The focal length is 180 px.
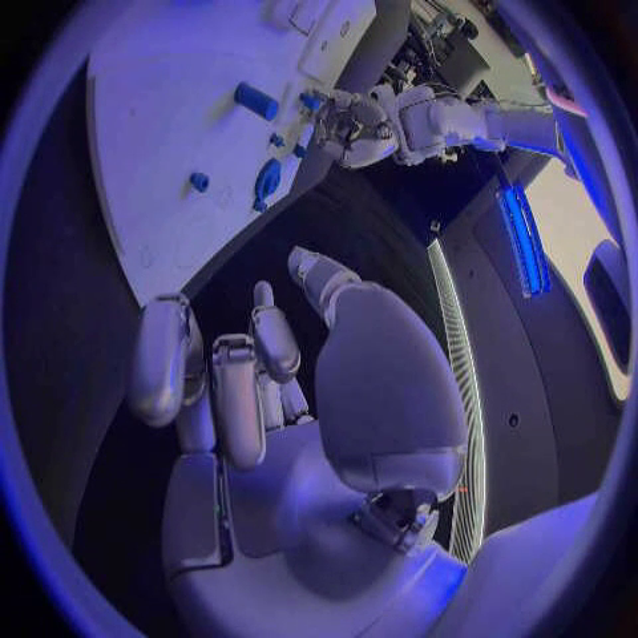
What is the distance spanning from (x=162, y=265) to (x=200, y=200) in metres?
0.069

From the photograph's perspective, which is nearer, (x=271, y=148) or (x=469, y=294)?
(x=271, y=148)

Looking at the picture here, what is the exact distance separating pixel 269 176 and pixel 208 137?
0.161m

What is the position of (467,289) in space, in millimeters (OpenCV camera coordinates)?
(1697, -266, 1553)

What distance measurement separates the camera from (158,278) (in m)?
0.153

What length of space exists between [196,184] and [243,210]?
160 millimetres

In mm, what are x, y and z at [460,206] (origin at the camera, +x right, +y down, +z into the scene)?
(2346, -1445, 2091)

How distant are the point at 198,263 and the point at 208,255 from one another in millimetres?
20

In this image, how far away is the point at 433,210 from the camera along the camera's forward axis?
227.0 centimetres

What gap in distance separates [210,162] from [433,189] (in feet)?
10.391

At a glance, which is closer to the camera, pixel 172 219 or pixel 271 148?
pixel 172 219

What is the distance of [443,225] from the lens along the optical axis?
2313 mm

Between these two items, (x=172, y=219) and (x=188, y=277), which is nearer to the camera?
(x=172, y=219)

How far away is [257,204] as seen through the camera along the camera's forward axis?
0.932ft

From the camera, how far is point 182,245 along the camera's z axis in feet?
0.547

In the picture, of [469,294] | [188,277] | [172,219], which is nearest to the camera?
[172,219]

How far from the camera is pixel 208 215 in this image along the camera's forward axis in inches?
7.28

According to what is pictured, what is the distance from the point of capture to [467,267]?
164.8 cm

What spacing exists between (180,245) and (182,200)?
0.166 feet

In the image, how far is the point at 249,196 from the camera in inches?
10.12

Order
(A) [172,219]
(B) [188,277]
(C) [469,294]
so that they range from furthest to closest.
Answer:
(C) [469,294]
(B) [188,277]
(A) [172,219]

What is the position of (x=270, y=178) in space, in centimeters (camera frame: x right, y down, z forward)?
(-7.3, -18.7, 25.9)

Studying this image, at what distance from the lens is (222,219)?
0.738ft
